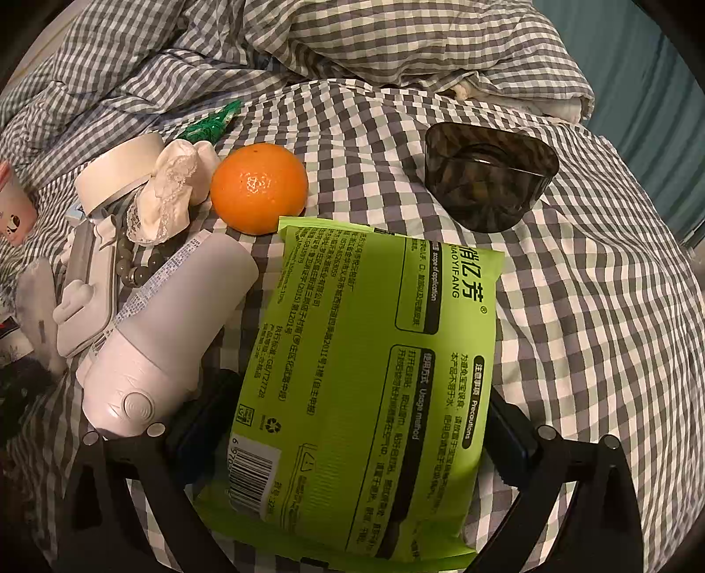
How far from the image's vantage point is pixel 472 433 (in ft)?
0.211

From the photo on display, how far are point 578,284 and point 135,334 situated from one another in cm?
21.7

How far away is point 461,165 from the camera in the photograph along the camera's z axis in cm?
11.4

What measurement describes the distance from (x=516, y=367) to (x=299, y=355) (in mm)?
87

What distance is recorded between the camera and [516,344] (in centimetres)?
10.2

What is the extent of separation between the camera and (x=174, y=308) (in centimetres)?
8.6

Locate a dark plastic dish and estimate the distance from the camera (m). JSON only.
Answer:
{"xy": [489, 176], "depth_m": 0.114}

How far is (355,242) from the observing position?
9.4 centimetres

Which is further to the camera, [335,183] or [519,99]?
[519,99]

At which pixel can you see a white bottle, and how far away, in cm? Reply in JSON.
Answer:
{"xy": [176, 326], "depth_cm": 8.2}

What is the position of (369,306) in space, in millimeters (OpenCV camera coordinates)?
(5, 3, 83)

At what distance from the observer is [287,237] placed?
10.2 cm

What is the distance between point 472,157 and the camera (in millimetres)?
123

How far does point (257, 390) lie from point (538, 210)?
0.180 meters

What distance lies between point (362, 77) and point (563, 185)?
0.729 ft

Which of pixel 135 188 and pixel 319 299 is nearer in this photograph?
pixel 319 299

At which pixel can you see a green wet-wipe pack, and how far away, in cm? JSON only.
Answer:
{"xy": [361, 379], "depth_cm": 7.3}

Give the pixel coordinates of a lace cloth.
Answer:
[176, 190]

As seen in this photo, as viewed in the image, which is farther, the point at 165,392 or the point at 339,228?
the point at 339,228

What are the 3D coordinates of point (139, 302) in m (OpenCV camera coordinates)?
(-0.111, 0.004, 0.109)

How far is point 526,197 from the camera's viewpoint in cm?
12.1
